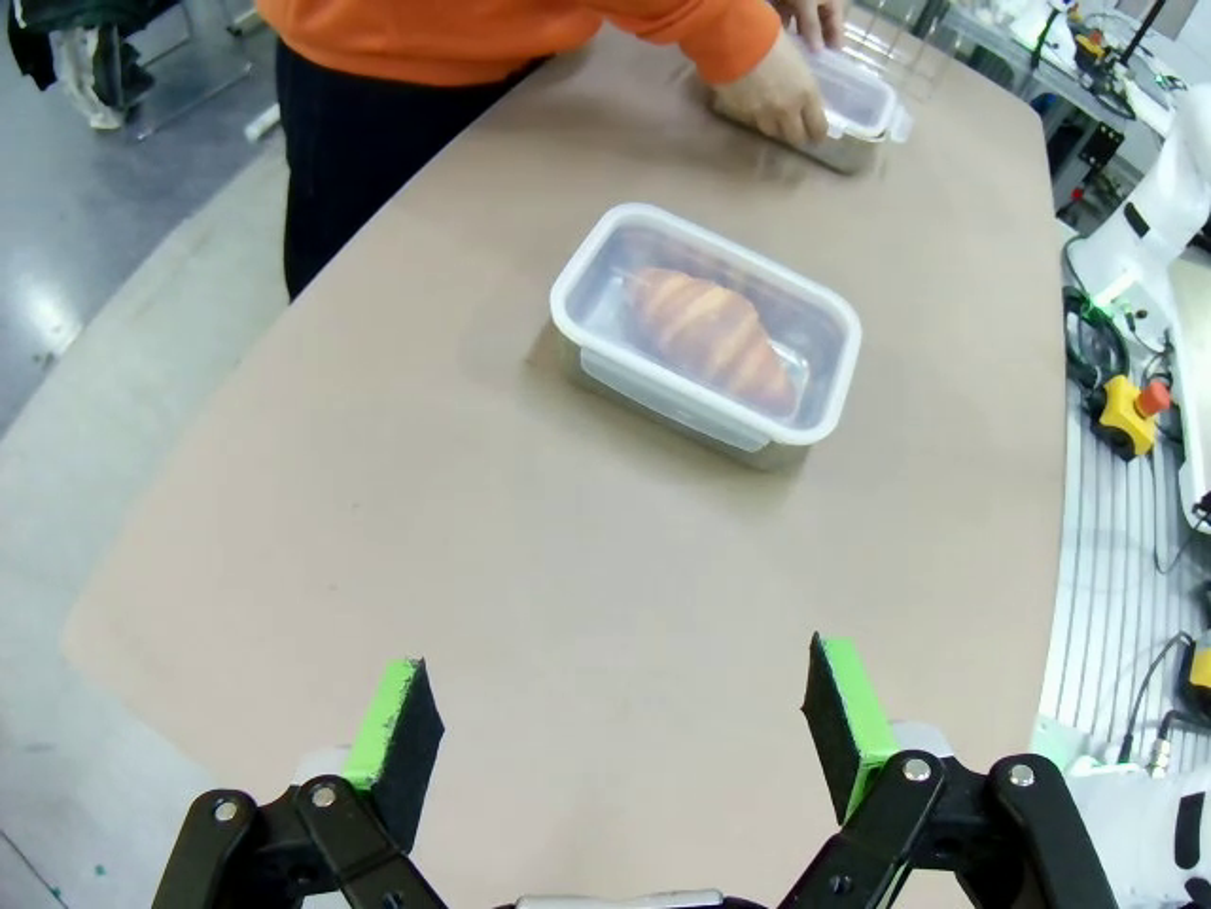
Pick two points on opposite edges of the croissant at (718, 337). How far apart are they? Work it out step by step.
Actual span ≈ 12.3 cm
Endpoints: (629, 295), (786, 369)
Span in pixels = sqrt((786 - 629)^2 + (369 - 295)^2) = 174 px
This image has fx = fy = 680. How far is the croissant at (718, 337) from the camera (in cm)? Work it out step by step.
Depth = focal length * actual span / span in pixels = 680 * 12.3 / 174 = 48.1 cm
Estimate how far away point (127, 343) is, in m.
1.263
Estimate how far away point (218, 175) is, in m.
1.505
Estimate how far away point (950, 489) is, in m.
0.469
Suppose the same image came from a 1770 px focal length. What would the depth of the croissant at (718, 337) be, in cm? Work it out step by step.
Depth = focal length * actual span / span in pixels = 1770 * 12.3 / 174 = 125.1 cm
